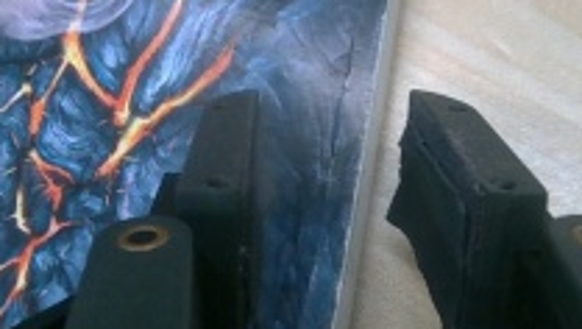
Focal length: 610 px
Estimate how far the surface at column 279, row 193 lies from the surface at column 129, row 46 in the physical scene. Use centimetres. 6.2
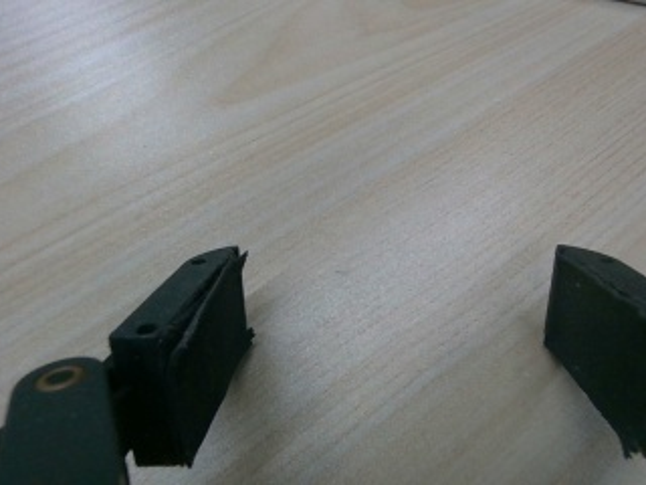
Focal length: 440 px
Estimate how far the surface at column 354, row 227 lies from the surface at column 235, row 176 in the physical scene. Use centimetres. 3.8
